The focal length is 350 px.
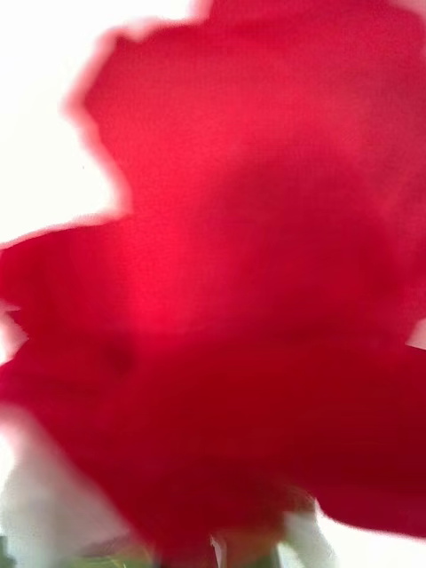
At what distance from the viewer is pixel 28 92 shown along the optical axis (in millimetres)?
99

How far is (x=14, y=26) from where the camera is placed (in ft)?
0.315

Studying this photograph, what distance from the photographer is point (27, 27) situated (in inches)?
3.80
